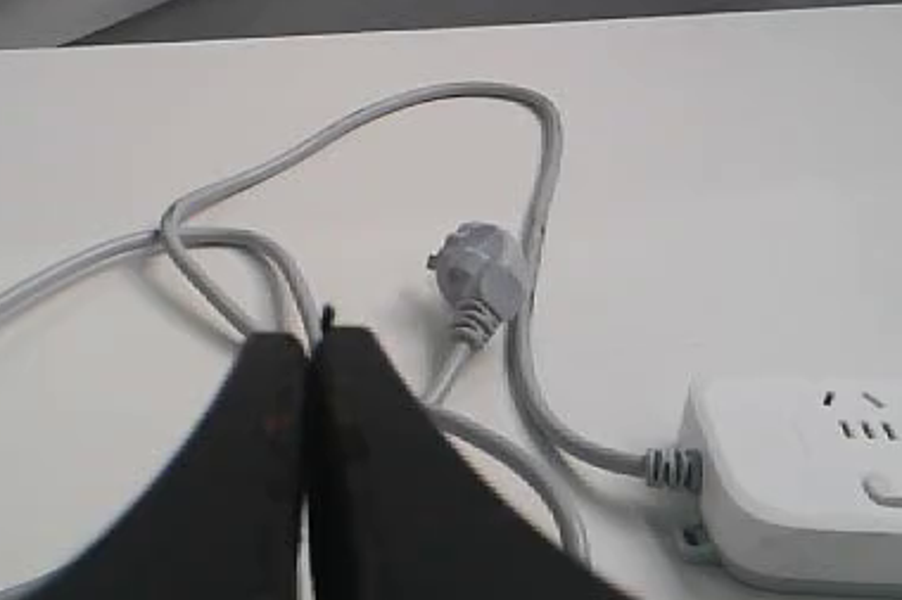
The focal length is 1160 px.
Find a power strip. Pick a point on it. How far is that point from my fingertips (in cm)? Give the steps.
Where the fingertips would meet: at (315, 460), depth: about 12.0 cm
Power strip: at (843, 484), depth: about 32.1 cm
Ahead = object depth - fingertip depth = 32.1 - 12.0 = 20.1 cm
Right of the fingertips: about 14.6 cm
Down from the fingertips: about 6.0 cm
Total distance = sqrt(ahead^2 + right^2 + down^2) = sqrt(20.1^2 + 14.6^2 + 6.0^2) = 25.6 cm
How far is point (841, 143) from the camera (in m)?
0.546
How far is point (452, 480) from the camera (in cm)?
8.6
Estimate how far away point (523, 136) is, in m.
0.553
